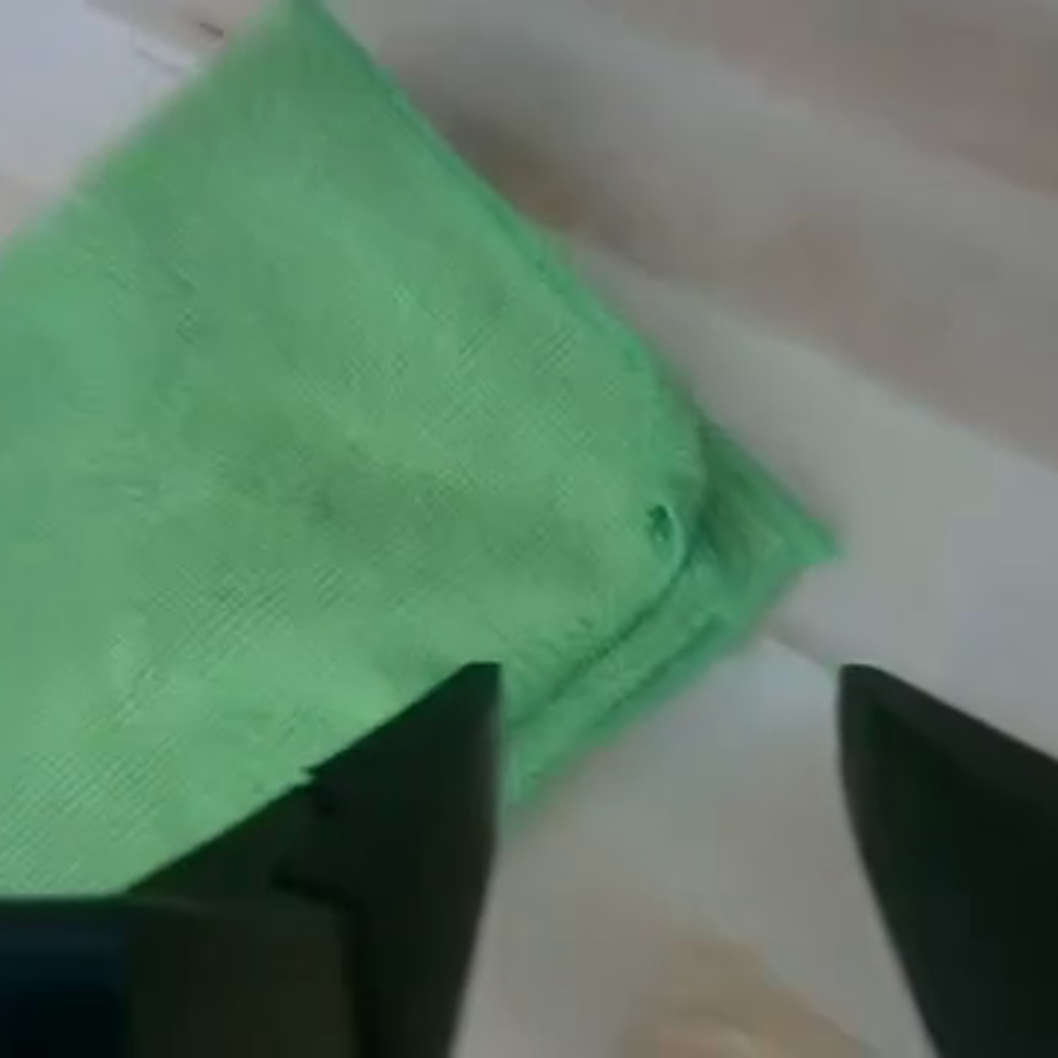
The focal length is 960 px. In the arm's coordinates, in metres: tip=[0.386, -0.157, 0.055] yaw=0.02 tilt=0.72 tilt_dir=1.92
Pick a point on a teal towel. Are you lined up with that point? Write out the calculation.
Teal towel: pixel (271, 459)
Where the gripper would land if it went straight down: (729, 747)
Offset right in the image ≈ -0.084 m
Offset up in the image ≈ 0.057 m
Image right, in the arm's axes = (cos(yaw), sin(yaw)) = (cos(0.02), sin(0.02)) = (1.000, 0.020)
Image up, in the arm's axes = (-sin(yaw), cos(yaw)) = (-0.020, 1.000)
Move = offset right * image right + offset up * image up = -0.084 * (1.000, 0.020) + 0.057 * (-0.020, 1.000) = (-0.085, 0.055) m
Goal = tip + move = (0.386, -0.157) + (-0.085, 0.055) = (0.301, -0.102) m
Distance to move = sqrt((-0.085)^2 + 0.055^2) = 0.101 m
Lined up (within 0.02 m)? 0.101 >= 0.02, so no
